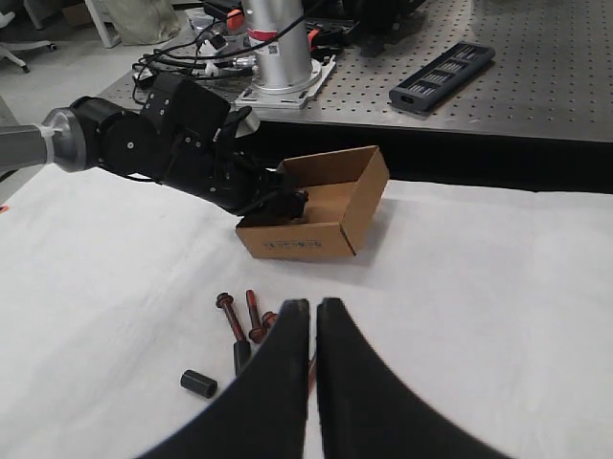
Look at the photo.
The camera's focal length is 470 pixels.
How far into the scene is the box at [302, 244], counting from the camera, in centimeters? 52.8
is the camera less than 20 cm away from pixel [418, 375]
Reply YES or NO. NO
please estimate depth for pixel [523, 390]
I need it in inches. 16.3
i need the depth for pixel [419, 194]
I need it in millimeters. 630
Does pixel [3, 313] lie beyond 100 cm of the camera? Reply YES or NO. NO
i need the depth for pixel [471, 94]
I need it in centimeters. 69.0
